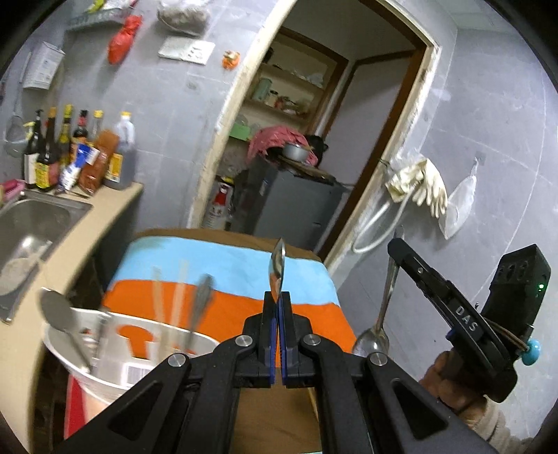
Tell me if the spot at pixel <183, 311> is farther away than the spot at pixel <270, 119>.
A: Yes
B: No
=> B: No
Could you estimate how far the spot at pixel <271, 423> is from the camera?
A: 14 in
B: 3 in
C: 9 in
D: 5 in
=> C: 9 in
Using depth, how far is the spot at pixel <103, 180> from the spot at pixel <363, 126>?
A: 61 in
B: 31 in
C: 117 in
D: 226 in
=> A: 61 in
